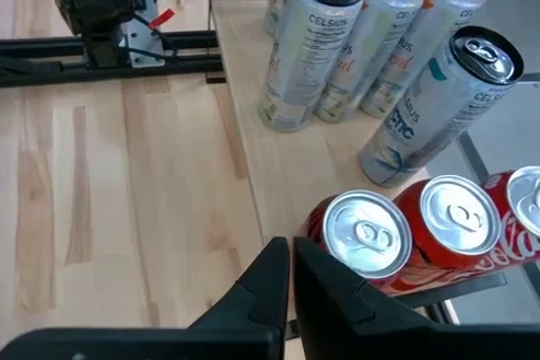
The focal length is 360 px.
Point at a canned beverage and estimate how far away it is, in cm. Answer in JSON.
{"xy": [474, 69], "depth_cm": 23.2}
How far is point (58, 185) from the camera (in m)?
0.46
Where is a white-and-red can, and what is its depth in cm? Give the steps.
Position in the image: (532, 196)
Endpoints: (495, 174), (519, 264)
Apparent size = √((519 − 495)² + (264 − 174)²) = 93 px
Physical size ≈ 6.3 cm
Distance = focal length × physical size ÷ apparent size = 360 × 6.3 ÷ 93 = 24.4 cm
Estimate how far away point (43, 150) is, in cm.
48.0
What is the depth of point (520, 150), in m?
1.76
